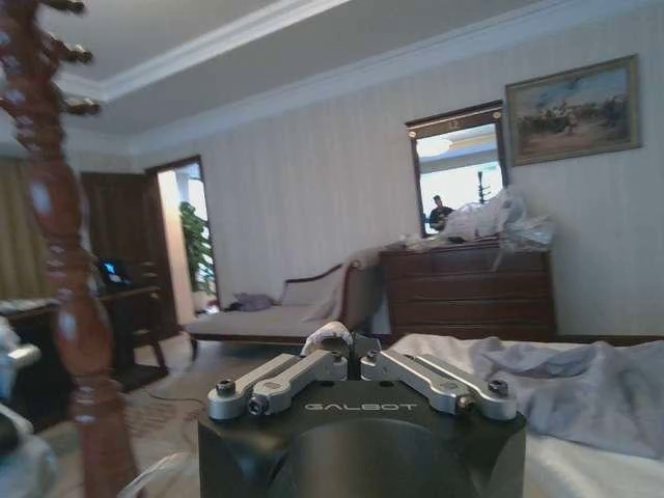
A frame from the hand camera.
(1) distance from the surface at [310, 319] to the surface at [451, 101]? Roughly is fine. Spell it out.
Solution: Two hundred five centimetres
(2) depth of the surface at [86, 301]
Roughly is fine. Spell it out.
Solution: Sixty-nine centimetres
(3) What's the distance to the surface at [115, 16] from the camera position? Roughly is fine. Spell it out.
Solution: Two hundred fifty-seven centimetres
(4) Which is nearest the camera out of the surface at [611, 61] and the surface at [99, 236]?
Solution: The surface at [611, 61]
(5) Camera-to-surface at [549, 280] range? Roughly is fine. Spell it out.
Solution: Two hundred fifty-eight centimetres
